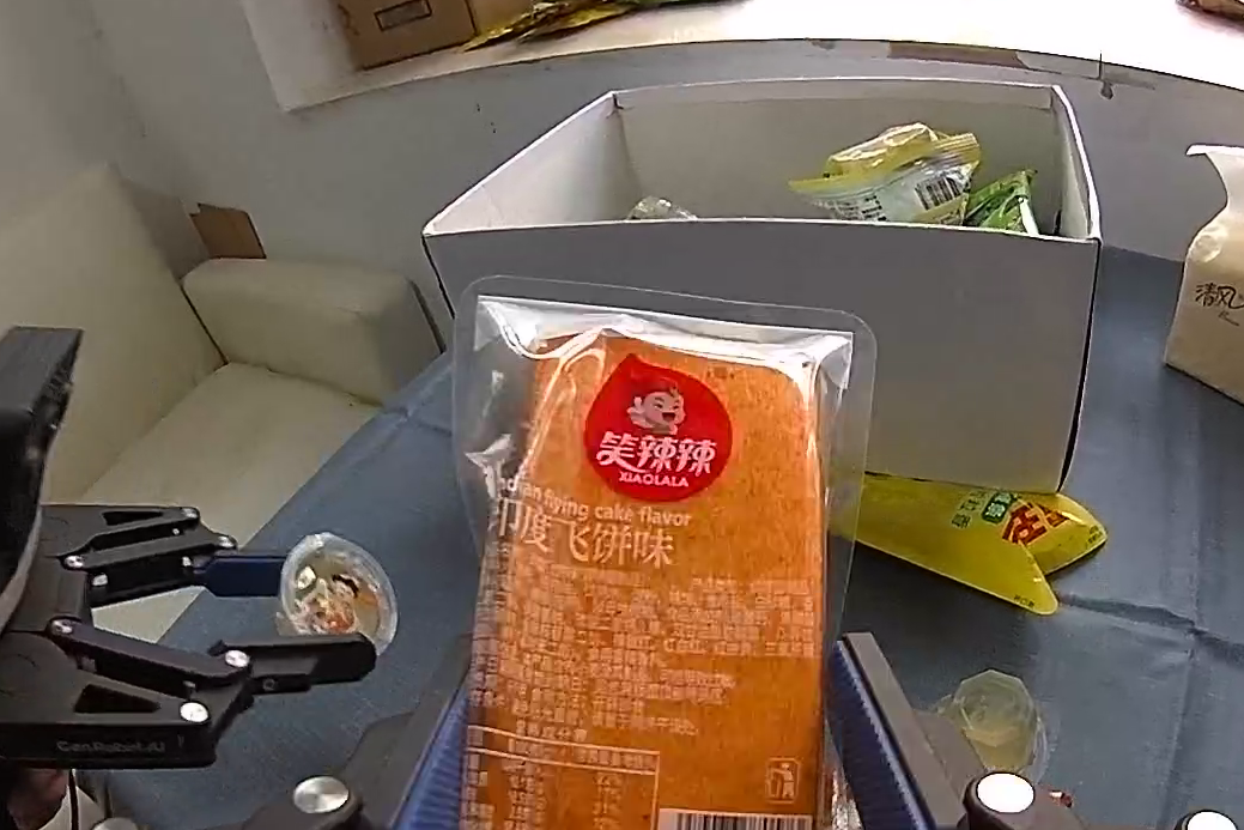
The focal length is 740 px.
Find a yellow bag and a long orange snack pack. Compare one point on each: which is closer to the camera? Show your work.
Yellow bag: at (991, 540), depth: about 24.6 cm
Long orange snack pack: at (645, 719), depth: about 10.3 cm
Comparison: 10.3 < 24.6
Answer: long orange snack pack
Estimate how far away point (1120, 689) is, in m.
0.216
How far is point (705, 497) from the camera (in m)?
0.121
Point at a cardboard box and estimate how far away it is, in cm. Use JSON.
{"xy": [978, 319], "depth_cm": 24.2}
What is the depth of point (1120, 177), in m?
0.382
